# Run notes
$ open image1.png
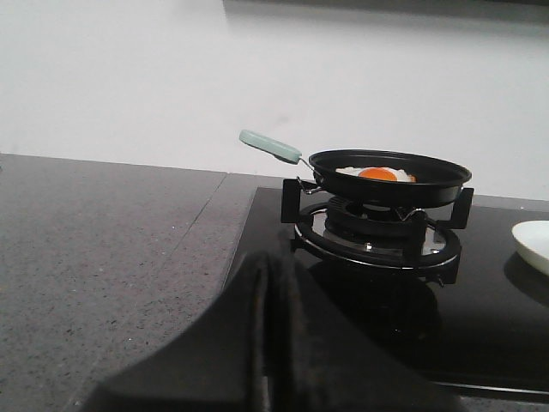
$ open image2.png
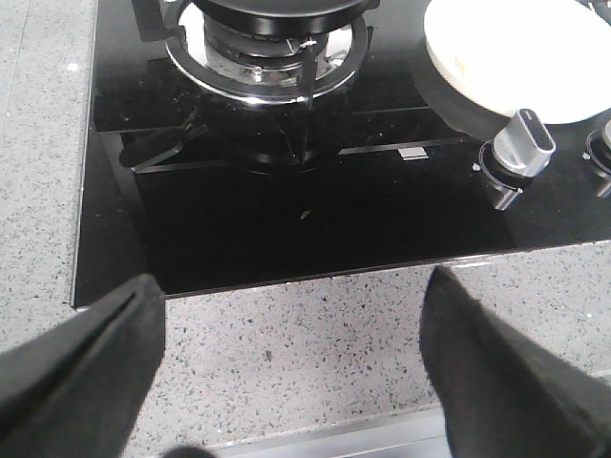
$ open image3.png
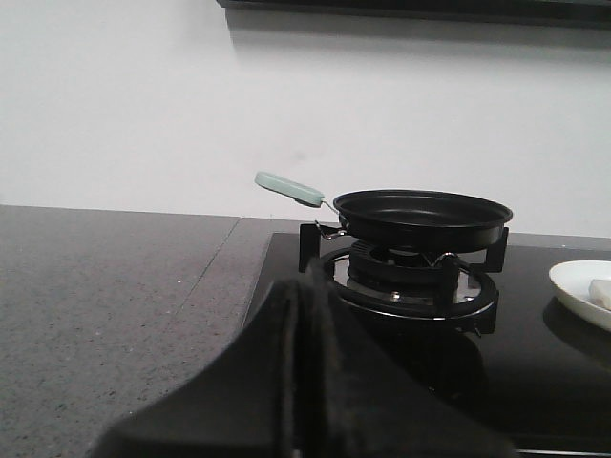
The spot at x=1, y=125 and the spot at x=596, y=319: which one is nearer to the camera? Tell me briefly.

The spot at x=596, y=319, by the look of it.

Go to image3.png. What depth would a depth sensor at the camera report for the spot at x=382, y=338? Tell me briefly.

Depth: 36.3 cm.

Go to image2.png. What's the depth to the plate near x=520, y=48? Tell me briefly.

Roughly 43.5 cm.

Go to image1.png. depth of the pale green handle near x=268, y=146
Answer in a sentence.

It's 40.4 cm away.

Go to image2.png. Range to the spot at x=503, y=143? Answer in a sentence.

That's 34.4 cm.

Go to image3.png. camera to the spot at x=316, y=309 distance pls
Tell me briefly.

Roughly 10.0 cm.

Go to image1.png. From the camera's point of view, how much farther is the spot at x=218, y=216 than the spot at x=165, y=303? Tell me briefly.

Something like 19.9 cm.

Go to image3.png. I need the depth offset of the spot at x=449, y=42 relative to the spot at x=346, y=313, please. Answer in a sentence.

I'd say 58.9 cm.

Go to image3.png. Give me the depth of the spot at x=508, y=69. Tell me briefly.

Looks like 69.2 cm.

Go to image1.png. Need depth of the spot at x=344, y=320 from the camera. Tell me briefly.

7.9 cm, roughly.

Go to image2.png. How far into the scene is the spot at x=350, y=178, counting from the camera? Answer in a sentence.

I'd say 34.2 cm.

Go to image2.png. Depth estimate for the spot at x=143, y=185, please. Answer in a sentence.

It's roughly 32.5 cm from the lens.

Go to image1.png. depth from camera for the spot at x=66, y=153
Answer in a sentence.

I'd estimate 75.2 cm.

